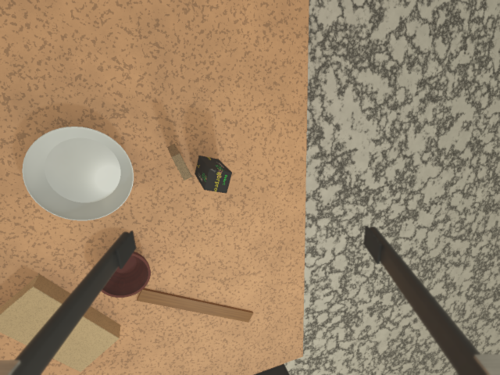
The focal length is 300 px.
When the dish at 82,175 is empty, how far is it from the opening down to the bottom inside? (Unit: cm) About 2.6 centimetres
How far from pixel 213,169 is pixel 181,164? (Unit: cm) About 4.8 centimetres
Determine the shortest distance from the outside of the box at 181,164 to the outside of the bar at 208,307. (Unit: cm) About 24.8 centimetres
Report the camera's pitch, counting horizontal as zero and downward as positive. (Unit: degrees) About 63 deg
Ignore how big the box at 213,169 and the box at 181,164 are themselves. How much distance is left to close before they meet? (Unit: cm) About 1.9 centimetres
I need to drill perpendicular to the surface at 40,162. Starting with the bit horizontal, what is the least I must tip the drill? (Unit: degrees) About 46 deg
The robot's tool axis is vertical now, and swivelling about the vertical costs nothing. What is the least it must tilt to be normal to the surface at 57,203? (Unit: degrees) About 49 deg
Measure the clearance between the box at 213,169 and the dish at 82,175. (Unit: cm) About 10.2 centimetres
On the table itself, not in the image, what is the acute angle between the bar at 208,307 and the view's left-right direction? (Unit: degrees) About 29 deg
